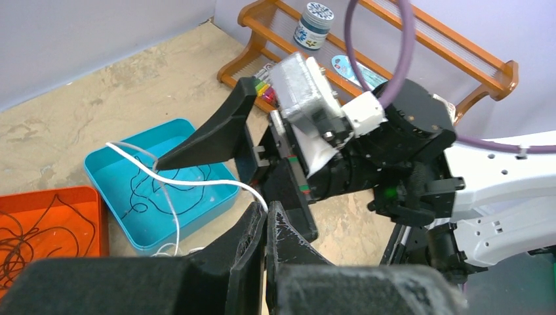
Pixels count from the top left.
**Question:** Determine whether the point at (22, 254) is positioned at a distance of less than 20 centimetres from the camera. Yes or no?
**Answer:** no

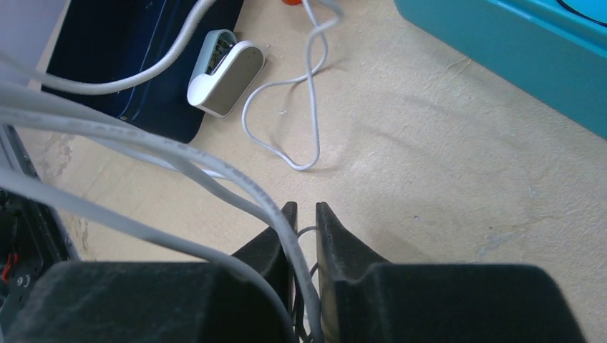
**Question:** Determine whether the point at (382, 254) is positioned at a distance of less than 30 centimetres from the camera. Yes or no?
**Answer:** yes

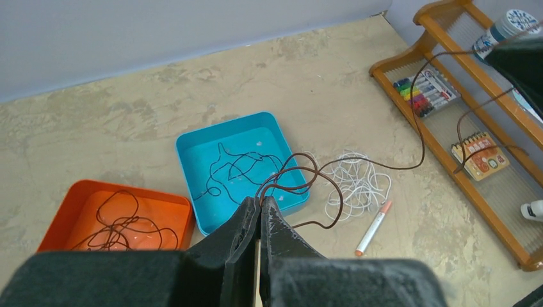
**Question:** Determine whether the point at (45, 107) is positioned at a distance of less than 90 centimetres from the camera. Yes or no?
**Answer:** yes

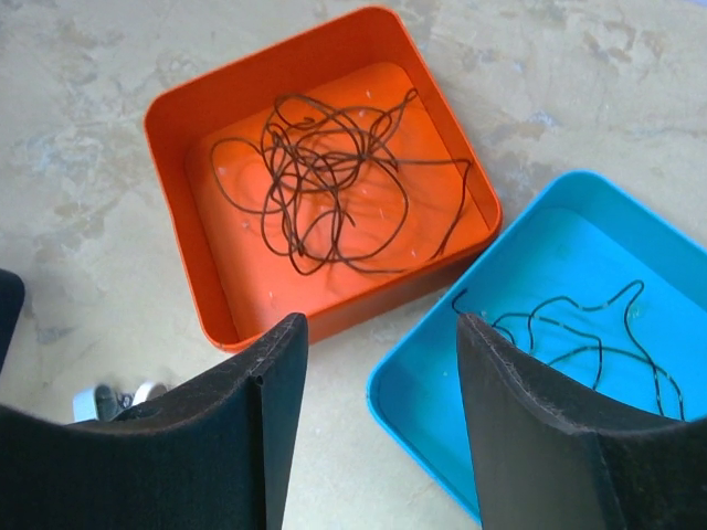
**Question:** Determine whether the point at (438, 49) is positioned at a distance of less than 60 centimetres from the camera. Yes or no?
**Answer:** yes

